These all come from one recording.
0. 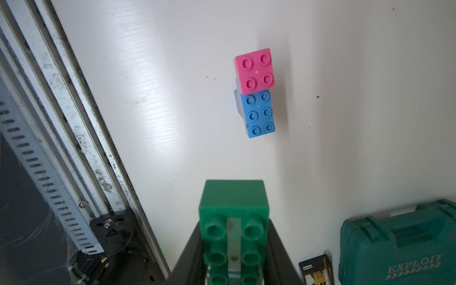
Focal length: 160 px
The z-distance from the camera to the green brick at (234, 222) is 7 centimetres.
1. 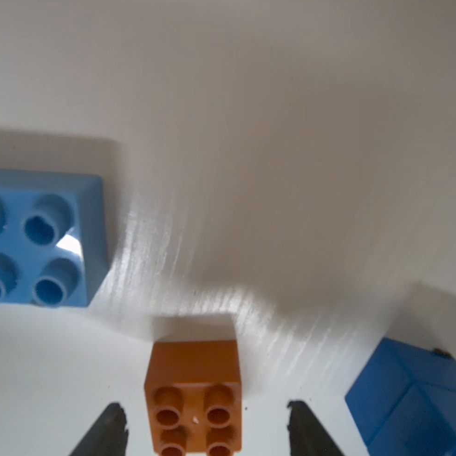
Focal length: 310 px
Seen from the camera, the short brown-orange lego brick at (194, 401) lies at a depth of 10 centimetres.
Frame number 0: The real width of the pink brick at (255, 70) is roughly 4 centimetres.
